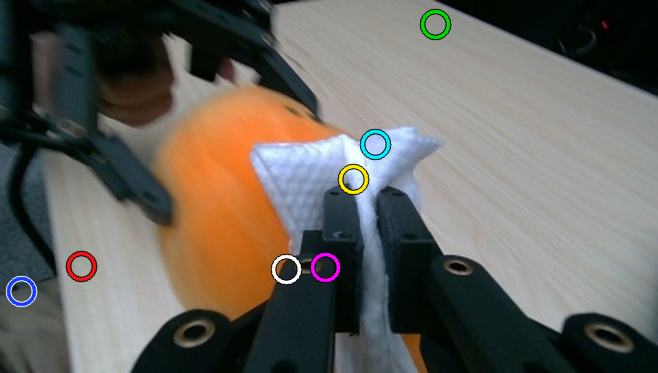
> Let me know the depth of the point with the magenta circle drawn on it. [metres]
0.068 meters
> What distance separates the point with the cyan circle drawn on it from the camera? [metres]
0.119 meters
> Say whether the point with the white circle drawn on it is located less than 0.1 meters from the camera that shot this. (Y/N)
Y
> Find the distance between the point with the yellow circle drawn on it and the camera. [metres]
0.107 meters
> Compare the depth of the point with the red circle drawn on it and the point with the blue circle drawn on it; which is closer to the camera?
the point with the red circle drawn on it
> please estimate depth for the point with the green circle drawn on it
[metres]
0.520 meters
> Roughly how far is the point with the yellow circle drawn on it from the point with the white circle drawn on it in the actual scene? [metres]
0.047 meters
